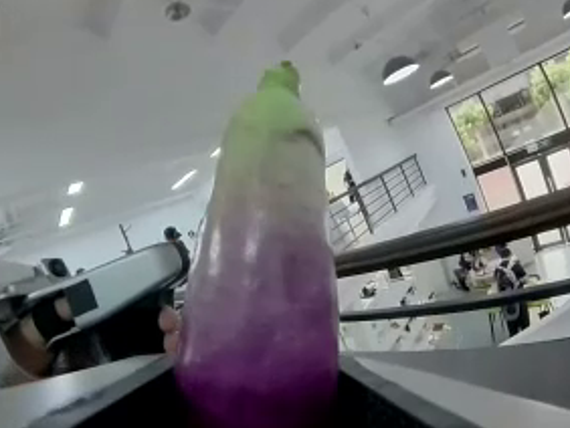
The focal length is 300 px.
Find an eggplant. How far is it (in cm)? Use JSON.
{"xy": [259, 328], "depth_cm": 8.0}
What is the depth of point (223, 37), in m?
3.70
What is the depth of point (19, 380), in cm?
16.0
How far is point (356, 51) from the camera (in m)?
4.81
